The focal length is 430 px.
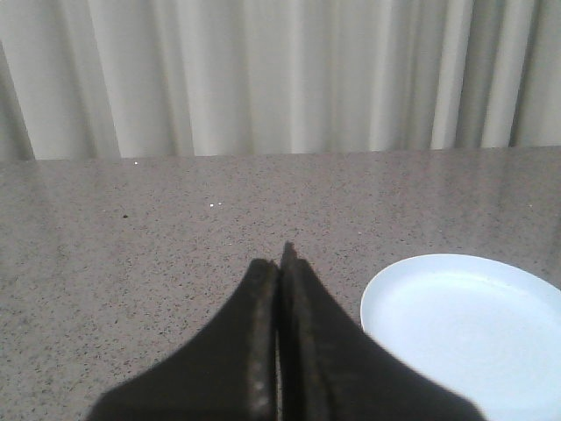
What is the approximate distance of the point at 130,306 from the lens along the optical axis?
1.370ft

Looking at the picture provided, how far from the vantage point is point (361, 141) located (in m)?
0.753

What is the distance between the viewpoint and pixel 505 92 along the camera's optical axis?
27.47 inches

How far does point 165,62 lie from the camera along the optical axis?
2.354ft

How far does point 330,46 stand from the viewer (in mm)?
693

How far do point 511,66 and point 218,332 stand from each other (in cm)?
73.9

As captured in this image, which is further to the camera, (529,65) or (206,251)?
(529,65)

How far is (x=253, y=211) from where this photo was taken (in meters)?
0.574

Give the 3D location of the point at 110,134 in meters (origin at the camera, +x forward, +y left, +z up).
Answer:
(0.766, 0.303, 0.100)

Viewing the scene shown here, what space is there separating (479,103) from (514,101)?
53 mm

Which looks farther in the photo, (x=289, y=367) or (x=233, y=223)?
(x=233, y=223)

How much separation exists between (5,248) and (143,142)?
300 mm

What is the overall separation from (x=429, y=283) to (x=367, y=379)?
38.7 cm

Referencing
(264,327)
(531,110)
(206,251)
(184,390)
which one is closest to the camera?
(184,390)

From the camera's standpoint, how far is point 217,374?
0.065 m

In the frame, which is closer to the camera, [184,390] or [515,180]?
[184,390]

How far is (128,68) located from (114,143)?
0.140 meters

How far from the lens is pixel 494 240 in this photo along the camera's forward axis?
48.9cm

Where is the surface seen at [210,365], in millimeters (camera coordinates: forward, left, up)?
(68, 11, -27)

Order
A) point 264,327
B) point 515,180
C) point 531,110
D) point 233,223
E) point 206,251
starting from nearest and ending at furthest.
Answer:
point 264,327, point 206,251, point 233,223, point 515,180, point 531,110

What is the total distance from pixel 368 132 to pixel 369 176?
0.390 ft

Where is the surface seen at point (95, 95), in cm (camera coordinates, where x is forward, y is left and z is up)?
(73.9, 31.6, 16.4)

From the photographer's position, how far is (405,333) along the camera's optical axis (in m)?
0.371
